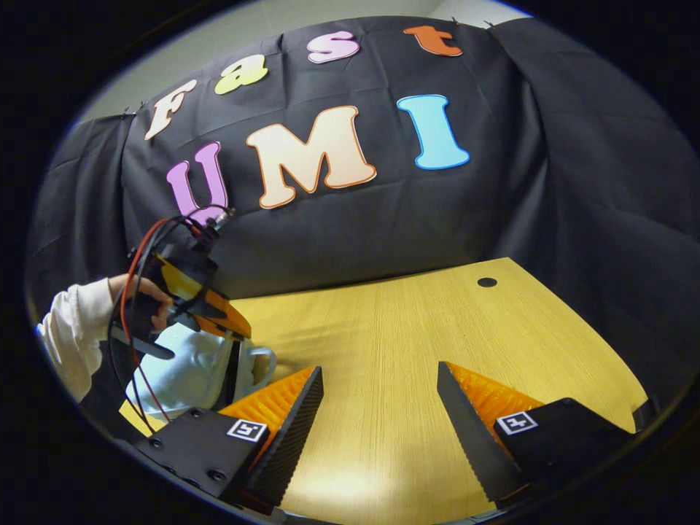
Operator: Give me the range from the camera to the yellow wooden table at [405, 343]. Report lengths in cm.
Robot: 45.0 centimeters
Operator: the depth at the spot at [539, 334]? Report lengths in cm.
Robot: 33.1 centimeters
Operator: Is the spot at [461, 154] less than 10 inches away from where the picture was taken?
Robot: no
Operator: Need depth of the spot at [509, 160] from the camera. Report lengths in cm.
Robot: 55.2 centimeters
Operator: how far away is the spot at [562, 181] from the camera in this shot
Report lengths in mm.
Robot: 486 millimeters
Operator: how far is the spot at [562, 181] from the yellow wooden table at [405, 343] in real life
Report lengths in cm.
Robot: 78.3 centimeters
